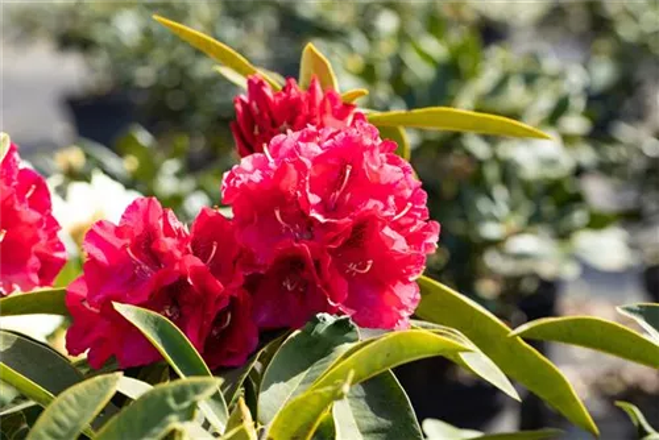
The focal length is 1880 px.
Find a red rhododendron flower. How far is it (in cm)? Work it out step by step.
Pixel: (336, 221)
Endpoints: (265, 150), (410, 314)
Size in the image = sqrt((410 - 265)^2 + (314 - 150)^2) = 219 px
Actual size ≈ 13.9 cm
Distance from the camera = focal length * actual size / size in the image = 1880 * 13.9 / 219 = 119.3 cm
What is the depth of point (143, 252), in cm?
120.2
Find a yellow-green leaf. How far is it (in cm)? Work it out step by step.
Pixel: (456, 121)
Endpoints: (367, 115), (550, 137)
Size in the image = sqrt((550 - 367)^2 + (137 - 115)^2) = 184 px
Actual size ≈ 13.6 cm
Distance from the camera = focal length * actual size / size in the image = 1880 * 13.6 / 184 = 139.0 cm
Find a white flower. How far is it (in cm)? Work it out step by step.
Pixel: (91, 204)
Endpoints: (58, 220), (136, 191)
Size in the image = sqrt((136 - 58)^2 + (220 - 191)^2) = 83 px
Actual size ≈ 7.6 cm
Distance from the camera = focal length * actual size / size in the image = 1880 * 7.6 / 83 = 172.1 cm
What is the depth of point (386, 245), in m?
1.18
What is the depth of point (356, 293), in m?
1.20
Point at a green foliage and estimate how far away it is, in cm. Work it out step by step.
Pixel: (504, 349)
Endpoints: (419, 282), (597, 430)
Size in the image = sqrt((597 - 419)^2 + (430 - 282)^2) = 231 px
Actual size ≈ 15.8 cm
Distance from the camera = focal length * actual size / size in the image = 1880 * 15.8 / 231 = 128.6 cm
